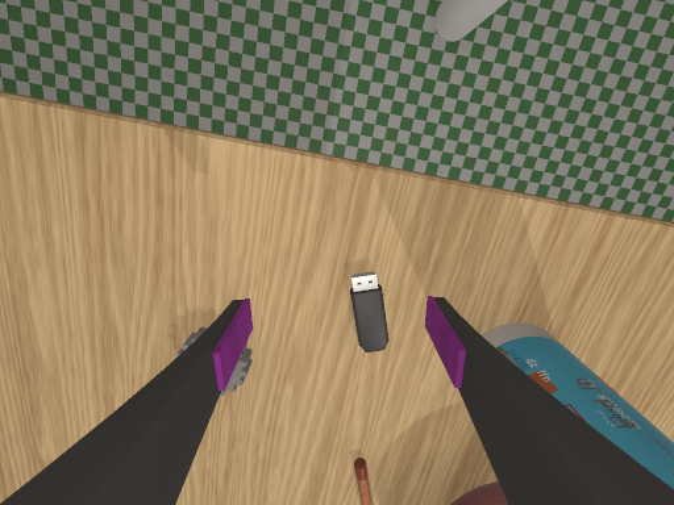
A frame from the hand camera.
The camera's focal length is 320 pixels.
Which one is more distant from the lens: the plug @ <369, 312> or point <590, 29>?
Point <590, 29>
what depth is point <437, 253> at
18.0 centimeters
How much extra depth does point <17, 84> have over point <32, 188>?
60.9 centimeters
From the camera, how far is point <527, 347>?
17.3 centimeters
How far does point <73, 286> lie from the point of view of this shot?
18.5 centimeters
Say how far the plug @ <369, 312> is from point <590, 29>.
98.1 centimeters
